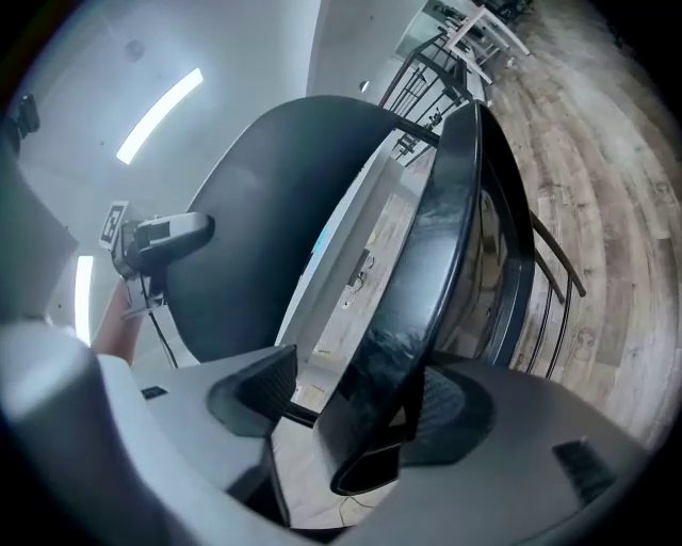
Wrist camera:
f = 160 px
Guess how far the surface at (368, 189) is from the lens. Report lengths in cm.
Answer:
About 29.0 cm.
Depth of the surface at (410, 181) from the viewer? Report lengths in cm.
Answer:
About 35.9 cm.
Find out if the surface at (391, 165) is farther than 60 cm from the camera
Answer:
No.
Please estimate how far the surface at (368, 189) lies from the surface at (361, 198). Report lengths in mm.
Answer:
About 25 mm.
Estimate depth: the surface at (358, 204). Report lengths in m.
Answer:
About 0.290 m.
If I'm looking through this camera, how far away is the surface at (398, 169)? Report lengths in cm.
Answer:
About 33.0 cm.
